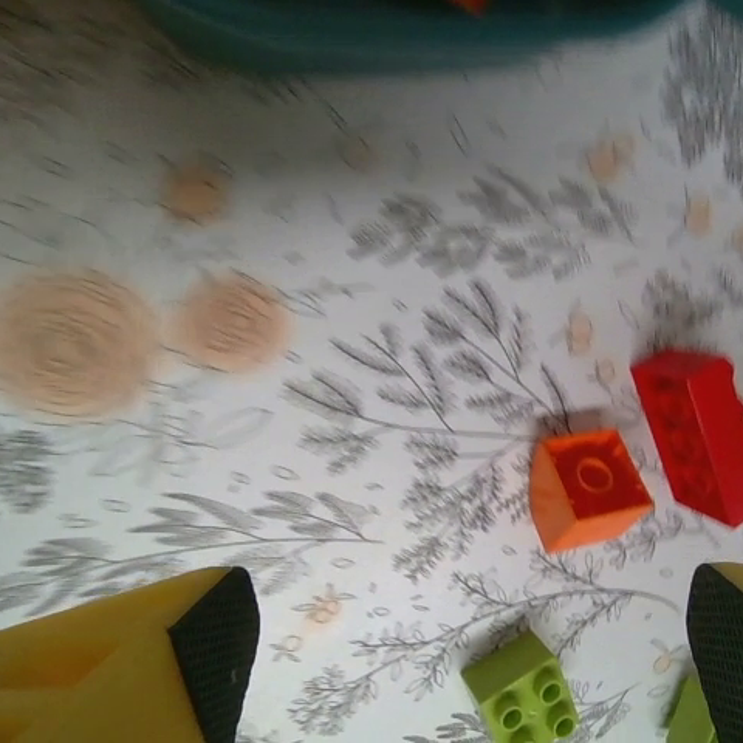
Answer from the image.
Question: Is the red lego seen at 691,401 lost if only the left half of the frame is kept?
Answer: yes

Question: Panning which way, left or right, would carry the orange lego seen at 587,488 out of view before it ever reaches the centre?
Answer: left

